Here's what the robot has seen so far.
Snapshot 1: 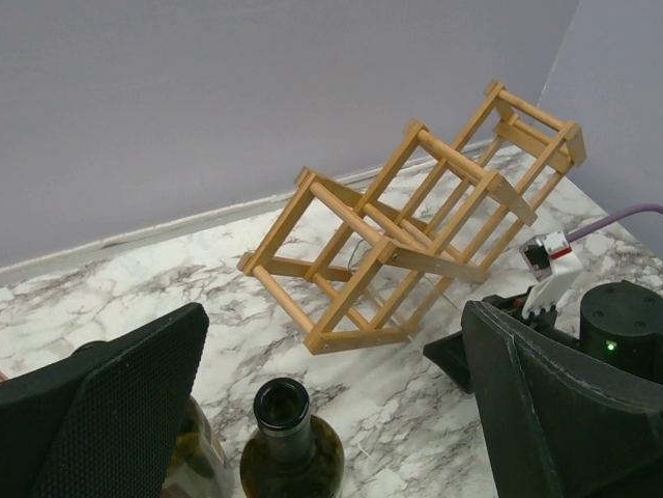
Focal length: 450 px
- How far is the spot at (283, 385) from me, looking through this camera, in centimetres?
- 24.2 cm
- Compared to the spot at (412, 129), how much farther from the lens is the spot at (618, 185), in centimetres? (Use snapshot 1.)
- 27.1 cm
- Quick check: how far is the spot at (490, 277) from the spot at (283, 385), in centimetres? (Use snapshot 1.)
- 49.6 cm
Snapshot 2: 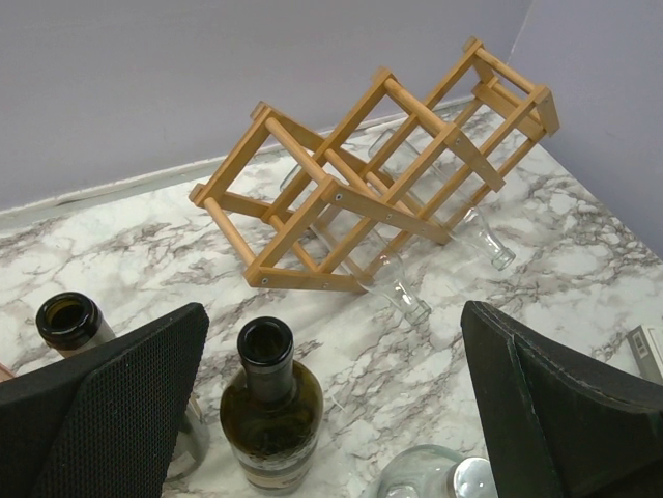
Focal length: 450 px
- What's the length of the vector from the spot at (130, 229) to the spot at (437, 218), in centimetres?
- 42.2 cm
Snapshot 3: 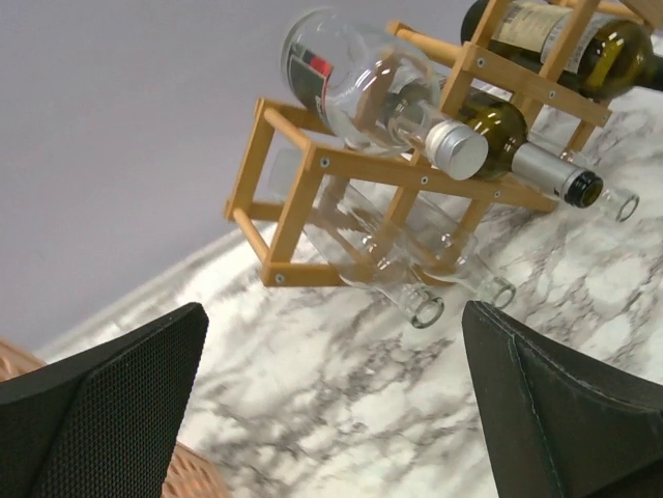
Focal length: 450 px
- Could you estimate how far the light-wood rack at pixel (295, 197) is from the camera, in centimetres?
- 35.0 cm
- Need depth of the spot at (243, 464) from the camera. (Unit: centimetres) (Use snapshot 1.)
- 30.8 cm
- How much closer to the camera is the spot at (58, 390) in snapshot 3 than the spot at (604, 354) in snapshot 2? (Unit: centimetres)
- 49.6 cm
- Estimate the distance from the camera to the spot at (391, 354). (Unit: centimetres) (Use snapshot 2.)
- 55.1 cm
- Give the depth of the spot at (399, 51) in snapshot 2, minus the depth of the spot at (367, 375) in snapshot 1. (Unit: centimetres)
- 19.0 cm
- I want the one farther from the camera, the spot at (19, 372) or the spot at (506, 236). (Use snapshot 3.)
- the spot at (506, 236)
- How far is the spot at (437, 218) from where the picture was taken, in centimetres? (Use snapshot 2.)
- 60.4 cm
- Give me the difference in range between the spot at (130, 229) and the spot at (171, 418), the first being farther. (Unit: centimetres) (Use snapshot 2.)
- 51.2 cm
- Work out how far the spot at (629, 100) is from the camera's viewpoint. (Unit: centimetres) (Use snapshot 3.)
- 59.1 cm
